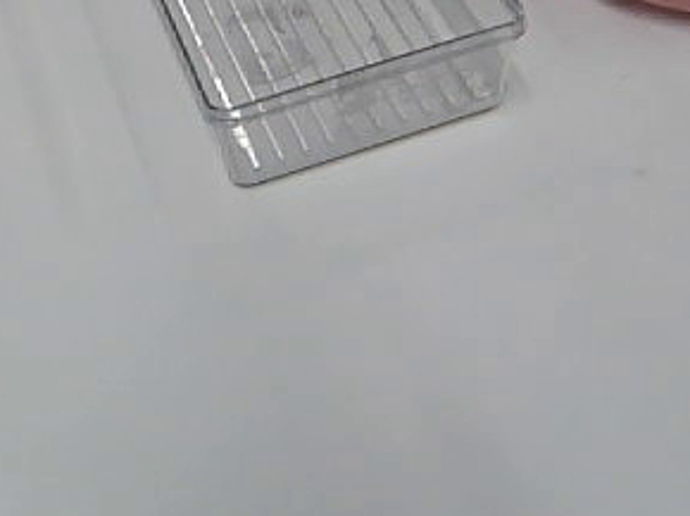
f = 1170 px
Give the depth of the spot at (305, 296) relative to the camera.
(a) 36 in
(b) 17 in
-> (b)
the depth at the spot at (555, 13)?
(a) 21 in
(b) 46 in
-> (a)
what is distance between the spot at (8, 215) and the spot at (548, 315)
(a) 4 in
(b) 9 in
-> (b)
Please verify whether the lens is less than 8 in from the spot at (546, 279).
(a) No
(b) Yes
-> (a)
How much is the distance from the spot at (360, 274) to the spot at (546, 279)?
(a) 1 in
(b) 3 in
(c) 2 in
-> (b)
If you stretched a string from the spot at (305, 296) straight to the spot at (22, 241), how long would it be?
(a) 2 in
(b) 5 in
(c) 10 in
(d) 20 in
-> (b)
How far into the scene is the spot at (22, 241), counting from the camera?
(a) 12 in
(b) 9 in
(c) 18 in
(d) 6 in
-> (c)
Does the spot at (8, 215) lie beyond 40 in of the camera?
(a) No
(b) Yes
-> (a)
